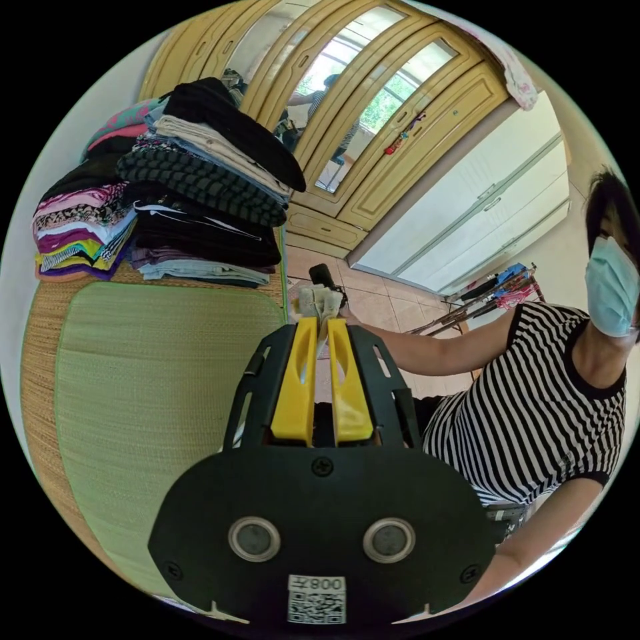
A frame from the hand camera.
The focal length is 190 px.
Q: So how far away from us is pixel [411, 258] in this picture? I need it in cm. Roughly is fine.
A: Depth: 184 cm.
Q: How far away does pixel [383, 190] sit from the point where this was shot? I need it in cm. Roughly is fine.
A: Roughly 110 cm.
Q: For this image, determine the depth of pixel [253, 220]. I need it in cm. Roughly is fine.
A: The camera is 39 cm from pixel [253, 220].
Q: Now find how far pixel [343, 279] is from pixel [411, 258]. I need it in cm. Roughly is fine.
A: Around 83 cm.
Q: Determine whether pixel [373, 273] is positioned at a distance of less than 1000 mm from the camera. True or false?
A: false
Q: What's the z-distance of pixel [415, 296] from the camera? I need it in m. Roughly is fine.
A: Roughly 2.41 m.
